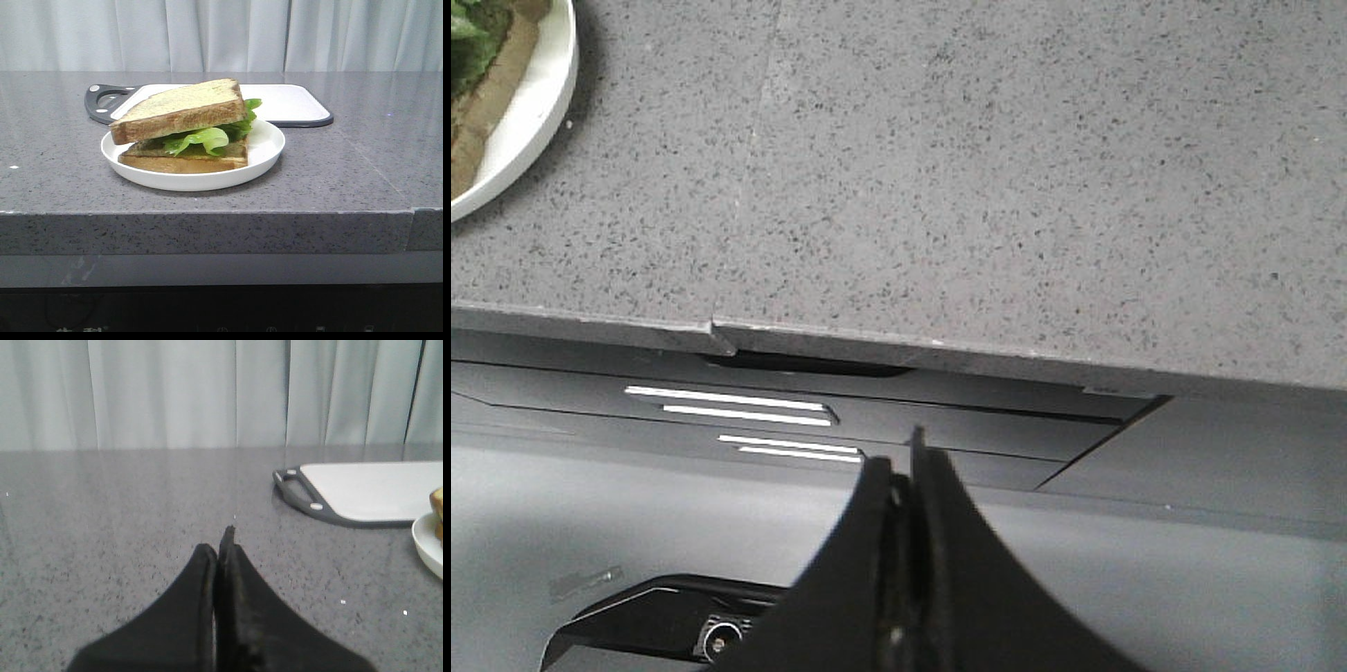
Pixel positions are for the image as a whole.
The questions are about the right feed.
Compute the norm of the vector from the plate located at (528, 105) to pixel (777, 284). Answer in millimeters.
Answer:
154 millimeters
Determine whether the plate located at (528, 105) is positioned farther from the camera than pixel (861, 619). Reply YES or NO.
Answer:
YES
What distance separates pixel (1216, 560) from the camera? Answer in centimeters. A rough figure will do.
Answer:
110 centimeters
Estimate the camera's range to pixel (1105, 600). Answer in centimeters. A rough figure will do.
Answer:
109 centimeters
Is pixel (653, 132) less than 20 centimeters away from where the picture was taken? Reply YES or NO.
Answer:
NO
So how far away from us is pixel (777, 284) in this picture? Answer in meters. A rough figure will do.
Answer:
0.30 meters
